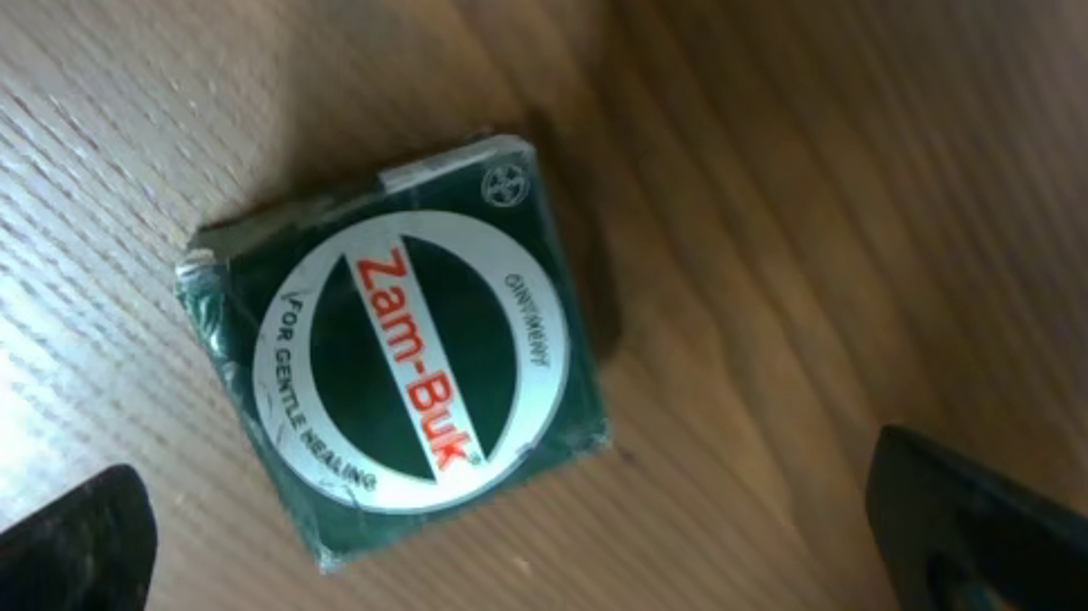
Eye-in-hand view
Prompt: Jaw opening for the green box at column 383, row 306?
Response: 60 mm

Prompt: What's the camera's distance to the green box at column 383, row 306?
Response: 120 mm

